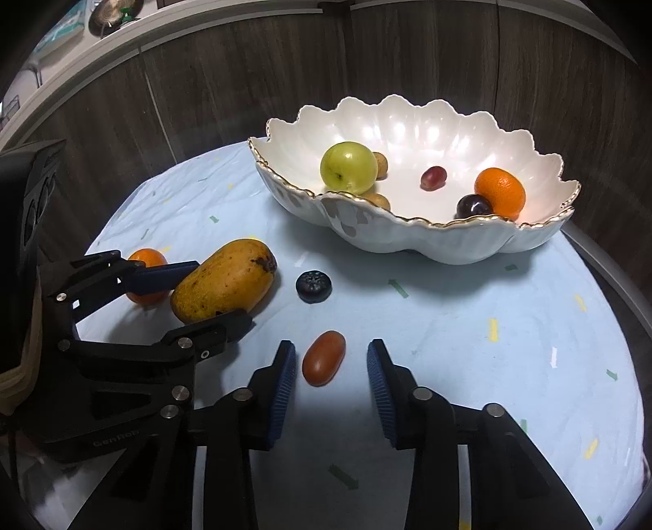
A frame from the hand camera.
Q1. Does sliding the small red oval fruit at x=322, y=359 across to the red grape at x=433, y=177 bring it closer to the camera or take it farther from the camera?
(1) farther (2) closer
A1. 1

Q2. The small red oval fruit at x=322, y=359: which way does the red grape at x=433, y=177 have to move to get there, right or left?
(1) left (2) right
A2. 1

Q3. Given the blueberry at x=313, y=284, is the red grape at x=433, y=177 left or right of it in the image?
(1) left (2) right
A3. 2

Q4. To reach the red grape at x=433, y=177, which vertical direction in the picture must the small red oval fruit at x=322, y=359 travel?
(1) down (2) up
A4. 2

